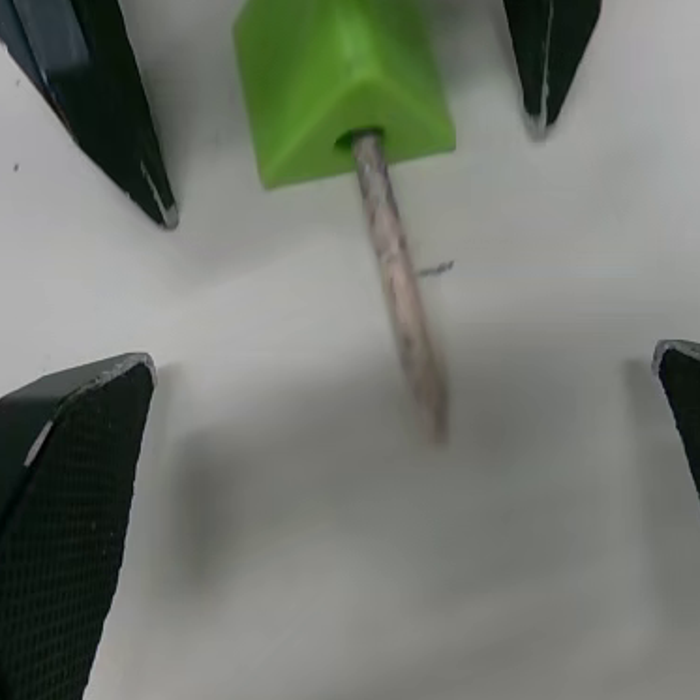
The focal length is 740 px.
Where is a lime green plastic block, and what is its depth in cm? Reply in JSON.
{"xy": [333, 51], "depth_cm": 9.6}
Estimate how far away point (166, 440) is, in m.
0.108
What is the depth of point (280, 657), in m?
0.101
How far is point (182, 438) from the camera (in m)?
0.108
